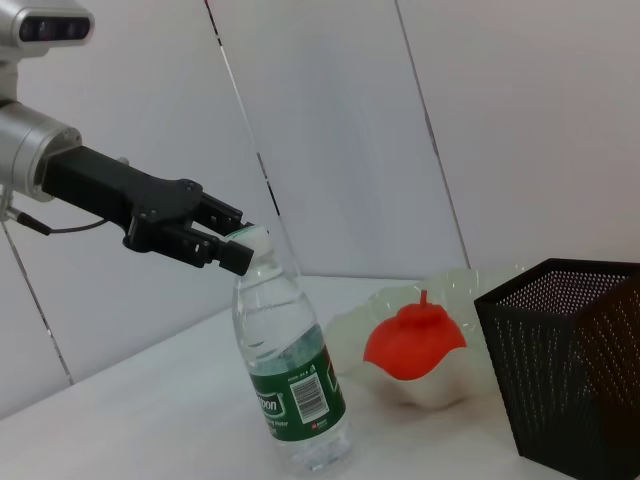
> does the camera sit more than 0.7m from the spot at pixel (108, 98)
yes
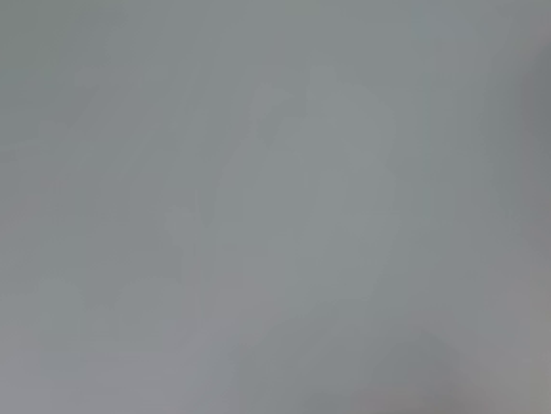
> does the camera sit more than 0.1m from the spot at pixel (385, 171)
yes
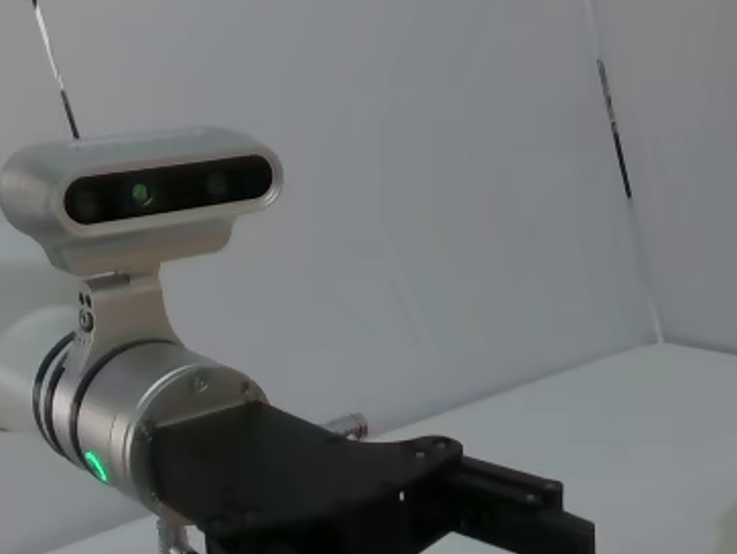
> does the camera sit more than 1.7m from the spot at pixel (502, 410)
no
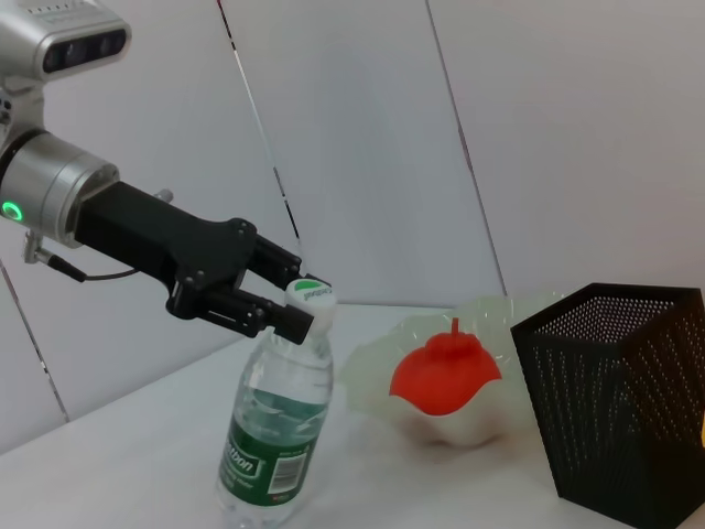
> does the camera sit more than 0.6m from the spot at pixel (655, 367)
no
